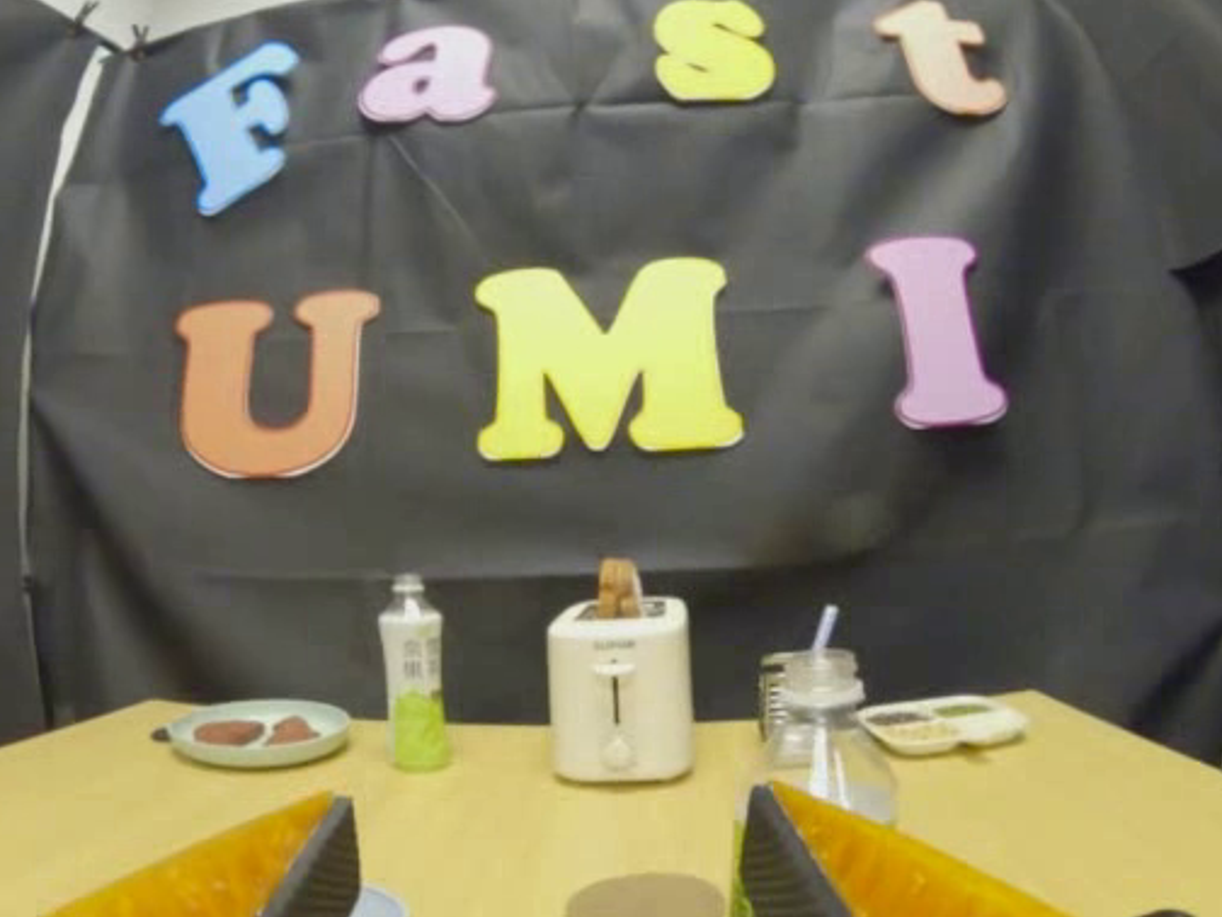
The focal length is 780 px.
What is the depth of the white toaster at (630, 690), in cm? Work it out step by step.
Real span ≈ 12.1 cm
Opposite edges: (548, 695), (688, 687)
Apparent span = √((688 - 548)² + (695 - 687)²) = 140 px
Distance = focal length × real span / apparent span = 780 × 12.1 / 140 = 67.4 cm
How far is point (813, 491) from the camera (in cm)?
91.7
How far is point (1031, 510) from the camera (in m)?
0.85
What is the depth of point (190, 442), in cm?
102.0
